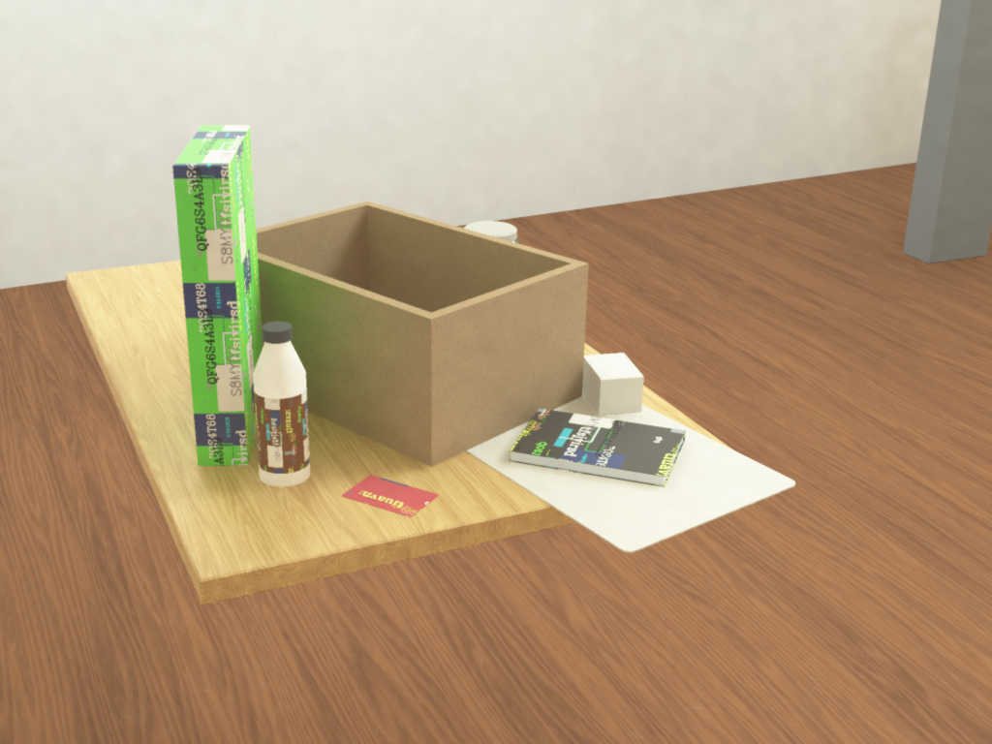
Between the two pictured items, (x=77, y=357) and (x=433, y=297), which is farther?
(x=77, y=357)

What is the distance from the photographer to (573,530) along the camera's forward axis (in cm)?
267.7

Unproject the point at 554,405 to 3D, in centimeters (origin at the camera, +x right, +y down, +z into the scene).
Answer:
(7.0, 4.0, 148.8)

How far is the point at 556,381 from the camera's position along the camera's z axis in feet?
4.847

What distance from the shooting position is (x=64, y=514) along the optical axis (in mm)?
2699

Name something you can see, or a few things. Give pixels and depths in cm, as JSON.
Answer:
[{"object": "bottle", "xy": [281, 409], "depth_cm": 127.1}, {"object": "card", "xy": [390, 495], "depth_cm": 129.0}]

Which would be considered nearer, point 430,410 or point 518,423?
point 430,410

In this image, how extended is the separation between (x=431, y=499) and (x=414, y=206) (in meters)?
3.453

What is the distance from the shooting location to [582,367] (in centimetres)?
151.0

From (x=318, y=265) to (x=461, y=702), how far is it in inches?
34.62

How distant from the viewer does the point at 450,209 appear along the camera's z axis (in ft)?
15.512

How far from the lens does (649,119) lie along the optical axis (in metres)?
5.029

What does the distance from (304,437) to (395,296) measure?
427 mm

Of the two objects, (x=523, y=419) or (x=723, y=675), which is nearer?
(x=523, y=419)

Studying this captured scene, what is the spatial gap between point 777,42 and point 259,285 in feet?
13.824

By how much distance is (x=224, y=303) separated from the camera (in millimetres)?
1273

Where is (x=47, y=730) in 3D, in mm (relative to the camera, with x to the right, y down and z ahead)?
(-735, 588, 2051)

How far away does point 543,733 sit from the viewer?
206.6 centimetres
